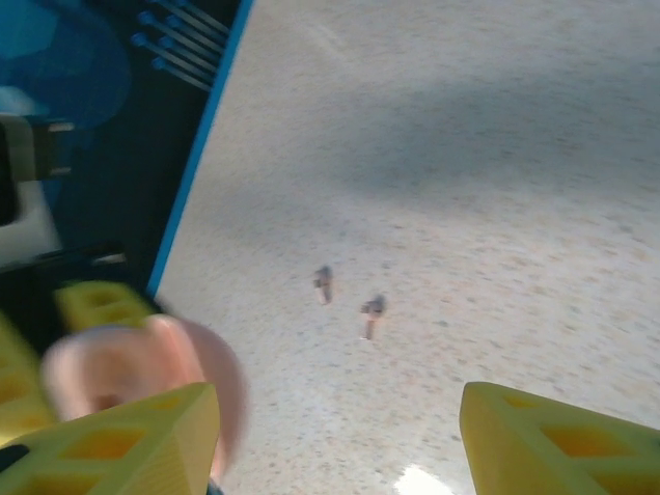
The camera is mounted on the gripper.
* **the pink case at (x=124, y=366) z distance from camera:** 10.1 cm
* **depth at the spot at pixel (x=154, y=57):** 67.5 cm
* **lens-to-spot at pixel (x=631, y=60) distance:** 23.9 cm
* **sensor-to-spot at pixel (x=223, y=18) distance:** 73.1 cm
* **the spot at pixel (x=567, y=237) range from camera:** 24.1 cm
